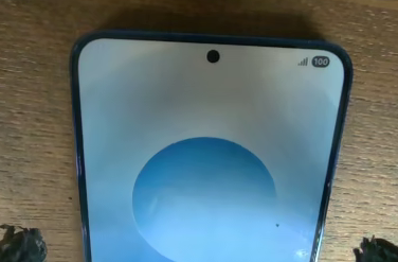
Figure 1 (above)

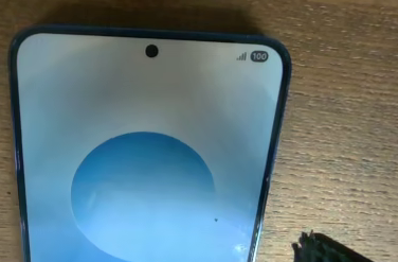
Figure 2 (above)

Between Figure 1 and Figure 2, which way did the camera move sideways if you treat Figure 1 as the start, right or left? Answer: Right
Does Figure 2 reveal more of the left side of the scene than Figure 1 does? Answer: No
